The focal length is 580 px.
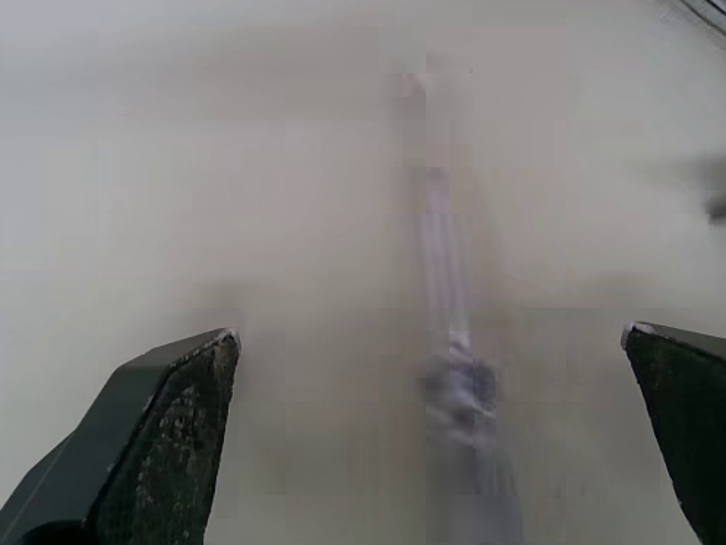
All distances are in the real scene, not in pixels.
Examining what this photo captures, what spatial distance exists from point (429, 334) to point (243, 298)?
35mm

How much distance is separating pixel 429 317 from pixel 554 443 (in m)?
0.03

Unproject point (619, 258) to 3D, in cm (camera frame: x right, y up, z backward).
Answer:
(4.9, 0.3, -10.7)

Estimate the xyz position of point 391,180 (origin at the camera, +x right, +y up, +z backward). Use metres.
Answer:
(0.006, 0.018, -0.113)

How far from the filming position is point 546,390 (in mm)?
99

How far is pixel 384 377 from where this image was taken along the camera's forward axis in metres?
0.10

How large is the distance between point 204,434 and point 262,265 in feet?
0.12

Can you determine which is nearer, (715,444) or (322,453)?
(715,444)

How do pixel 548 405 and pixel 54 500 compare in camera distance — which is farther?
pixel 548 405

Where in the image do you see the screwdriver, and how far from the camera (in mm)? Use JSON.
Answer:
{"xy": [460, 374], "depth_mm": 101}

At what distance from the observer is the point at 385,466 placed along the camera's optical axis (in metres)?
0.10

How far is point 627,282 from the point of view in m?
0.10

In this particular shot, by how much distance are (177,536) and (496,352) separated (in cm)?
5.9

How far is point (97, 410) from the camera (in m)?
0.07

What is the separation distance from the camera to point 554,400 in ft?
0.32

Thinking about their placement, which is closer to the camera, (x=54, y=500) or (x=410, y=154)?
(x=54, y=500)

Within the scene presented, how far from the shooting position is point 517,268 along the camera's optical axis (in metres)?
0.11

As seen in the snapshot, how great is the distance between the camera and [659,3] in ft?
0.40
